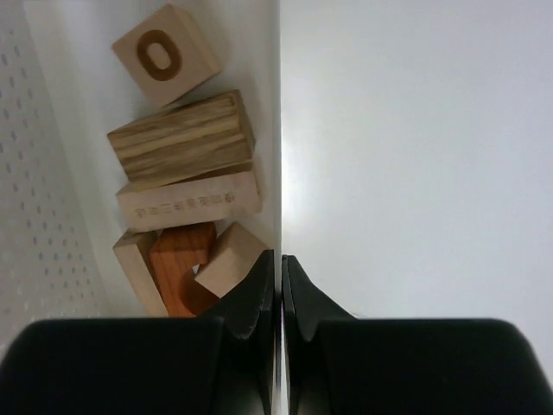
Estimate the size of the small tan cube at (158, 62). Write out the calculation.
True size ≈ 3.6 cm
Edge pixels: (135, 79), (201, 32)
Size in the image = √((201 - 135)² + (79 - 32)²) = 81 px
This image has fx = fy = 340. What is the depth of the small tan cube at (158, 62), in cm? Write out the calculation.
Distance from the camera = focal length × true size / size in the image = 340 × 3.6 / 81 = 15.1 cm
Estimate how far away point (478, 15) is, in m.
0.18
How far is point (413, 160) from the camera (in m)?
0.22
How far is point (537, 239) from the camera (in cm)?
26.3
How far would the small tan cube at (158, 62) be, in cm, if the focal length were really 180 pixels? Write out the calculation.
Distance from the camera = focal length × true size / size in the image = 180 × 3.6 / 81 = 8.0 cm
